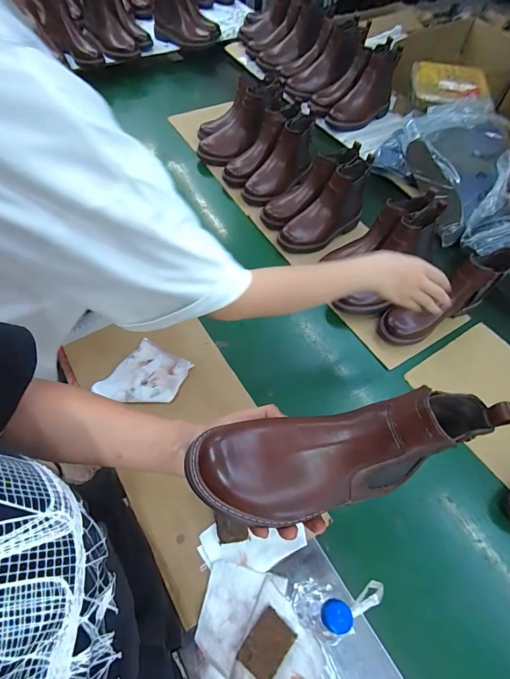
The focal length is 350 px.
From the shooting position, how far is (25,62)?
0.901ft

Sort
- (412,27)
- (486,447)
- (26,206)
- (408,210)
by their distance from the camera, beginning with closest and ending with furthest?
1. (26,206)
2. (486,447)
3. (408,210)
4. (412,27)

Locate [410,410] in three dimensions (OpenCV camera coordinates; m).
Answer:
(0.124, 0.058, 0.291)

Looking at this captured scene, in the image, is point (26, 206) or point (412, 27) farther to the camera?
point (412, 27)

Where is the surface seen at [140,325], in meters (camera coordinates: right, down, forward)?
(-0.158, -0.019, 0.475)

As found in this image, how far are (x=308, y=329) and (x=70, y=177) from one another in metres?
0.541

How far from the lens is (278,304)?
521 mm

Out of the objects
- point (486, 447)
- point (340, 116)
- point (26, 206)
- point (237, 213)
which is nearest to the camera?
point (26, 206)

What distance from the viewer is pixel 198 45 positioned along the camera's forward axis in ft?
4.165

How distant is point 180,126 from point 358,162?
602 millimetres

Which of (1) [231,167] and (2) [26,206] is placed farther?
(1) [231,167]

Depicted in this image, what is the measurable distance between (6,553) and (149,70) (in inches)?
58.38

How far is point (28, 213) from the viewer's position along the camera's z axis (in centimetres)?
33.3

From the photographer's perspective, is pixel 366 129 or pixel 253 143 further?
pixel 366 129

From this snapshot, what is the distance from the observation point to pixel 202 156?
0.986m

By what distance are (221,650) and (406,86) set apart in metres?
2.246

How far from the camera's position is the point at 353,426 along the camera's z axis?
32.3 cm

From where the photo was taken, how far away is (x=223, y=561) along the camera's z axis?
0.483 metres

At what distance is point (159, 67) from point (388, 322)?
4.019 feet

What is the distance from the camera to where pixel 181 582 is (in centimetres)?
48.0

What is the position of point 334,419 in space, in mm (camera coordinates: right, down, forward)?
(73, 75, 333)

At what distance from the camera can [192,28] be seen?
3.979ft

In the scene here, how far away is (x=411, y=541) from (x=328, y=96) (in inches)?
46.97
